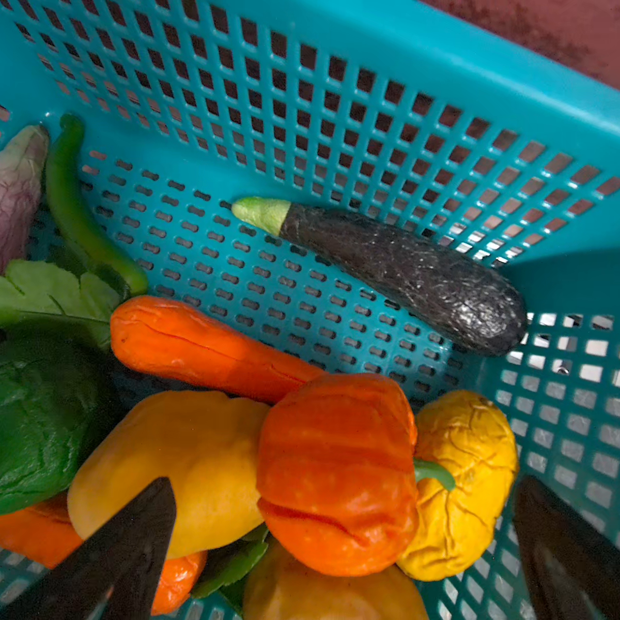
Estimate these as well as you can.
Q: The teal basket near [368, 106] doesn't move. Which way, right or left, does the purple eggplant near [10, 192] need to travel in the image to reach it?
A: right
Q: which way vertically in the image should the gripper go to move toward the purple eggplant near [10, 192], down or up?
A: up
